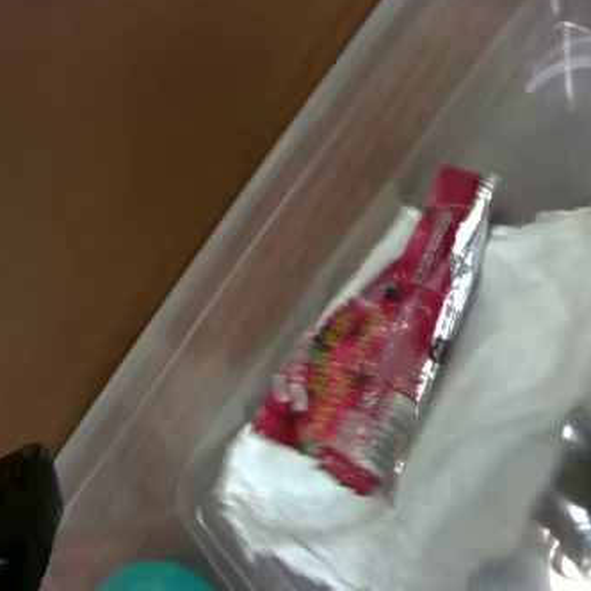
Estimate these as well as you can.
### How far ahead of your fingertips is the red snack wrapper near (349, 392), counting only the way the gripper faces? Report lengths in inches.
About 4.8 inches

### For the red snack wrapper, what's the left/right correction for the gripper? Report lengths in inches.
0.3 inches to the right

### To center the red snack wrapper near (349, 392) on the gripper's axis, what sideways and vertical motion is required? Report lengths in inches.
0.3 inches to the right; 2.9 inches down

